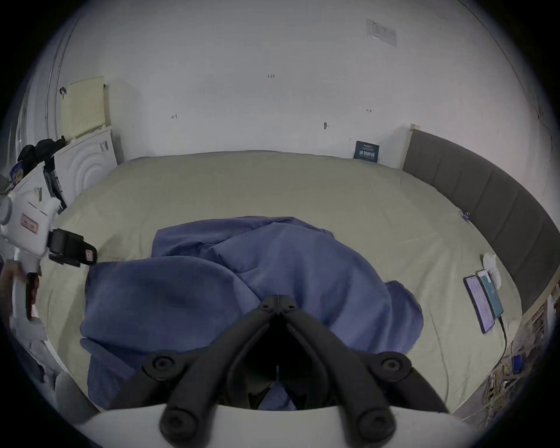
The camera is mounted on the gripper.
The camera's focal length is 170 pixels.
Question: Along the viewing direction, how far away is the surface at (236, 151)? I need it in centimeters. Use a full sentence.
Answer: The range from the camera to the surface at (236, 151) is 88.7 cm.

Question: Can you see whether the surface at (316, 324) or the surface at (402, 207) is farther from the camera? Use a full sentence.
Answer: Of the surface at (316, 324) and the surface at (402, 207), the more distant from the viewpoint is the surface at (402, 207).

Question: What distance separates the surface at (218, 197) from the camera? I need it in centimeters. Use a full sentence.
Answer: By my estimate, the surface at (218, 197) is 43.0 cm from the camera.

Question: Work out how far the surface at (190, 197) is from the camera's viewpoint. I need it in centimeters. Use a full sentence.
Answer: Seen from the camera, the surface at (190, 197) lies at a depth of 42.4 cm.

Question: Less than 57 cm between the lens and the surface at (135, 241)?
Answer: yes

